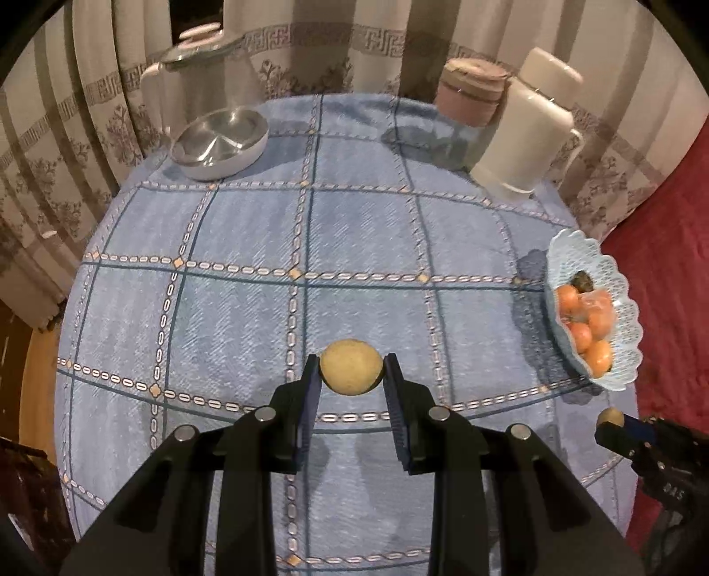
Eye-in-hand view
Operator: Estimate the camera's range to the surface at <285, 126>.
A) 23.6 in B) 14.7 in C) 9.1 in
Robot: B
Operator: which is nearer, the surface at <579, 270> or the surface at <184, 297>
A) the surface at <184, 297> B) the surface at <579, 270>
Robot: A
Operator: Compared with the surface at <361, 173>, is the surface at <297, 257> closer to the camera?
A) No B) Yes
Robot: B
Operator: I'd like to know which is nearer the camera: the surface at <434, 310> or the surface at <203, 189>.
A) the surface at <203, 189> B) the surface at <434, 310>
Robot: B
